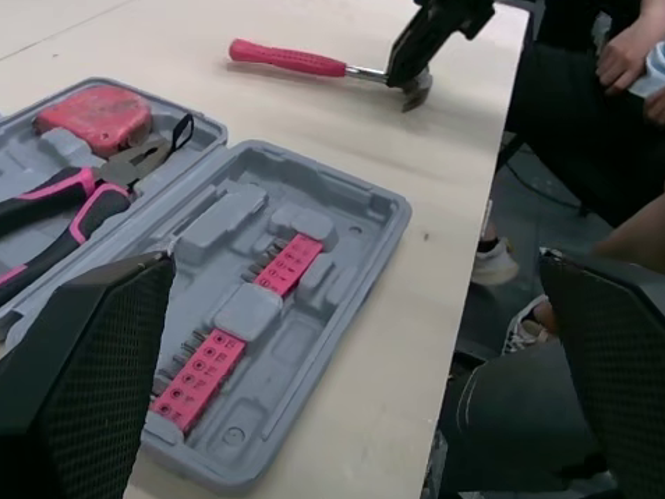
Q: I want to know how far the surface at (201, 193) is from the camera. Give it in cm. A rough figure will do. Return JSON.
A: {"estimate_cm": 31}
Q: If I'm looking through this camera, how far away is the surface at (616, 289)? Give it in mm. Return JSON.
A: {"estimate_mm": 78}
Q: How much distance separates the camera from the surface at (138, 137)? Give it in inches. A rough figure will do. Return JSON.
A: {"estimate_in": 14}
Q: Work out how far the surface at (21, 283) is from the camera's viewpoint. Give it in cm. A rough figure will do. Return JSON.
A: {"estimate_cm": 24}
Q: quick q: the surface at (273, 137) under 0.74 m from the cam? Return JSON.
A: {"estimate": true}
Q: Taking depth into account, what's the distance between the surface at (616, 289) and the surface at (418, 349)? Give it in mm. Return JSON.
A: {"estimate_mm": 193}
